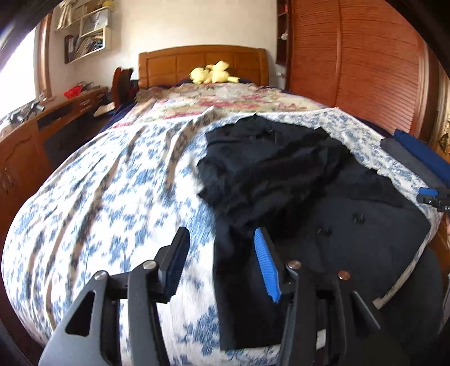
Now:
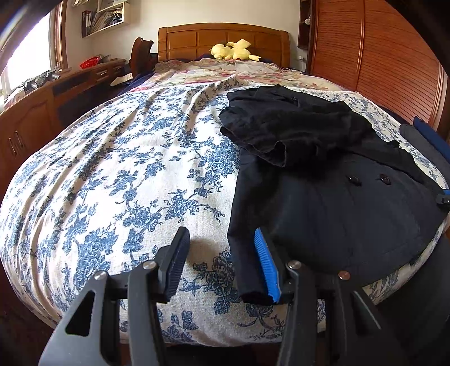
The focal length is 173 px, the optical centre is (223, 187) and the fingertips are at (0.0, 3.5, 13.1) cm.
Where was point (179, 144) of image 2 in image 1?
[161, 204]
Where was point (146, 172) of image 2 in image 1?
[135, 239]
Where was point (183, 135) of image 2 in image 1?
[164, 193]
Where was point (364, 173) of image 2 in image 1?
[338, 218]
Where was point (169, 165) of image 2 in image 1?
[154, 232]
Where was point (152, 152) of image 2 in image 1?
[138, 214]
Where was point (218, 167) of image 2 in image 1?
[196, 235]
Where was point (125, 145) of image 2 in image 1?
[112, 203]
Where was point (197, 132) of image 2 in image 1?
[176, 189]
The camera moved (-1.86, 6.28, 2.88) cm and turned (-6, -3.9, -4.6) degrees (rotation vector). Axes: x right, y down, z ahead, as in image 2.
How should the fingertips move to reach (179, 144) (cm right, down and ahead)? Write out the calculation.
In image 1: (161, 204)
Lens distortion: too large to triangulate
Estimated depth ≈ 28.0 cm
Right of the camera ≈ -7.4 cm
Down from the camera ≈ -7.2 cm
From the fingertips = (right, down, depth) − fingertips = (-7.4, -7.2, 28.0) − (0.0, 3.5, 13.1) = (-7.4, -10.7, 14.9) cm
If I closed now, would that point be between the fingertips? no
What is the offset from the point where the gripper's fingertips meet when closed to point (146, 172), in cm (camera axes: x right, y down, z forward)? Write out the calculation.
In image 1: (135, 239)
Lens distortion: too large to triangulate
Estimated depth ≈ 20.7 cm
Right of the camera ≈ -10.0 cm
Down from the camera ≈ -2.0 cm
From the fingertips = (right, down, depth) − fingertips = (-10.0, -2.0, 20.7) − (0.0, 3.5, 13.1) = (-10.0, -5.5, 7.6) cm
If I closed now, would that point be between the fingertips? no
